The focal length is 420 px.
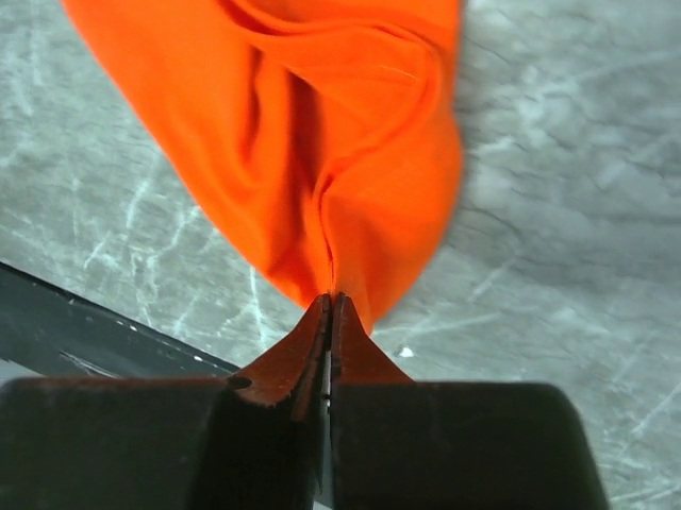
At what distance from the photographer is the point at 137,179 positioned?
21.6 centimetres

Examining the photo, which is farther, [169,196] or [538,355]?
[169,196]

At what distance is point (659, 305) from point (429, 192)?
4.06 inches

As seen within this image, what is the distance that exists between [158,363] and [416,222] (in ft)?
0.777

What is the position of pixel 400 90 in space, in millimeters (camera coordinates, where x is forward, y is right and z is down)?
(137, 17, -53)

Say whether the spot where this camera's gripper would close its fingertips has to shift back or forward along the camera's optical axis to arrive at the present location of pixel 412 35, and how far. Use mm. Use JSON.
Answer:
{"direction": "back", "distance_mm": 21}

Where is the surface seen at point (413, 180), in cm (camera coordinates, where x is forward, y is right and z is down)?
(15.0, 2.3, -2.6)

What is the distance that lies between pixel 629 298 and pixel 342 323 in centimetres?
12.5

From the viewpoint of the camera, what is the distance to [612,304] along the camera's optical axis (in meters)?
0.170

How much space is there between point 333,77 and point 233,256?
11.9cm

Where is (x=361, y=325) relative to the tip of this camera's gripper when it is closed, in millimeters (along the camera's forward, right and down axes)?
(-36, 9, 1)

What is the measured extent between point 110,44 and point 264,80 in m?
0.076

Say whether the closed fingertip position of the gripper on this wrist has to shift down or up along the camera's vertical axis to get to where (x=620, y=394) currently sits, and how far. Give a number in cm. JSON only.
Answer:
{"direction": "down", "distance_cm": 4.7}

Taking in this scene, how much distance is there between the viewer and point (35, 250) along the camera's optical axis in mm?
282

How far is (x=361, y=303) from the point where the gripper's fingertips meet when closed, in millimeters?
32

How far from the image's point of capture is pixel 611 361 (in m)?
0.184

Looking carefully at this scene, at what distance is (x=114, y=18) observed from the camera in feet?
0.538

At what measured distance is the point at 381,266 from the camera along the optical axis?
0.177 m

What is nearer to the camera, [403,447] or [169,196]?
[403,447]

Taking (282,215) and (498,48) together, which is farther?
(282,215)

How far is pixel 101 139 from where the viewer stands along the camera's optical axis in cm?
21.0

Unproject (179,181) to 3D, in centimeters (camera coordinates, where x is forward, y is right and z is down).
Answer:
(20.8, -8.4, -3.6)

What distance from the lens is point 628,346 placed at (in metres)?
0.177

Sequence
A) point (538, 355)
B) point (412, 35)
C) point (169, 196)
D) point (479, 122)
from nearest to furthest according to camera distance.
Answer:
point (412, 35) → point (479, 122) → point (538, 355) → point (169, 196)

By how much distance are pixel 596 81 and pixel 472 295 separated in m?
0.096

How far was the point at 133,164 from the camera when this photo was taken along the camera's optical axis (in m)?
0.212

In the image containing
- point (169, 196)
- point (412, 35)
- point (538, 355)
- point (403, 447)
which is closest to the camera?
point (403, 447)
